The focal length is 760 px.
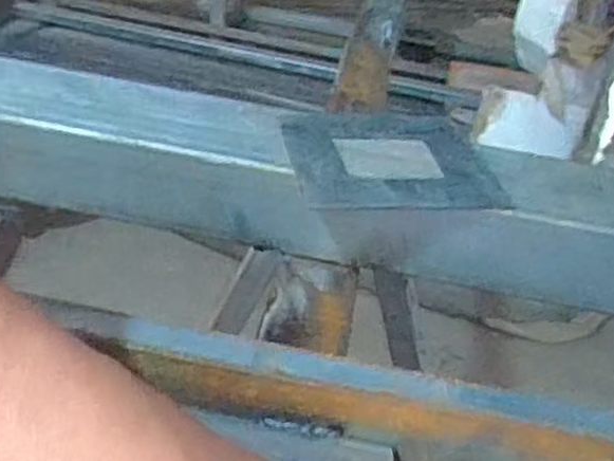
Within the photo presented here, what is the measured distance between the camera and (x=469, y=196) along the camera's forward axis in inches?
16.37

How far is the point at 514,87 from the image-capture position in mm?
1941

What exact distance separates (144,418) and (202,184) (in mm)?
246

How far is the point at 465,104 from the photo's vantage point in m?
2.343

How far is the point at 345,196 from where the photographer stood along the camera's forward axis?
401 millimetres

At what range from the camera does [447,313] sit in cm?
46.7

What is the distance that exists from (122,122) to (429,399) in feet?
0.870

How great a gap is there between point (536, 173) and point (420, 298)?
10.2cm

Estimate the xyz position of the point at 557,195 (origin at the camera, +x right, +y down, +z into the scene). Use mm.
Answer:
(144, -20, 432)

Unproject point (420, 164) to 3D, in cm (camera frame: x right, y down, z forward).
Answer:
(6.6, -3.8, 43.9)

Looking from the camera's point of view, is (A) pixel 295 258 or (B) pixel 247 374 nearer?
(B) pixel 247 374

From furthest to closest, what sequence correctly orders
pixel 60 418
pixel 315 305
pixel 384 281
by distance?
pixel 384 281, pixel 315 305, pixel 60 418

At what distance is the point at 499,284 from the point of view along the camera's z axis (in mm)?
449

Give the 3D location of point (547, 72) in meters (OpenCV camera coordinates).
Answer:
(0.574, -0.377, 1.798)

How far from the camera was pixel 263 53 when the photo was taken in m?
2.834

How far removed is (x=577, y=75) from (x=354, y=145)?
1.418m

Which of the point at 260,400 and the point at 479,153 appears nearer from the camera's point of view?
the point at 260,400

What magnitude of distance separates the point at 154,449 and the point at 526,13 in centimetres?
185.8

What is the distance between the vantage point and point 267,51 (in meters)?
2.832

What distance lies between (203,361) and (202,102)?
23.6 centimetres

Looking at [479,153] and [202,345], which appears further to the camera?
[479,153]

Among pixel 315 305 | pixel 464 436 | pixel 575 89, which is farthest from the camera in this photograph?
pixel 575 89

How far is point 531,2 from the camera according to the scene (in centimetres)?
184.6
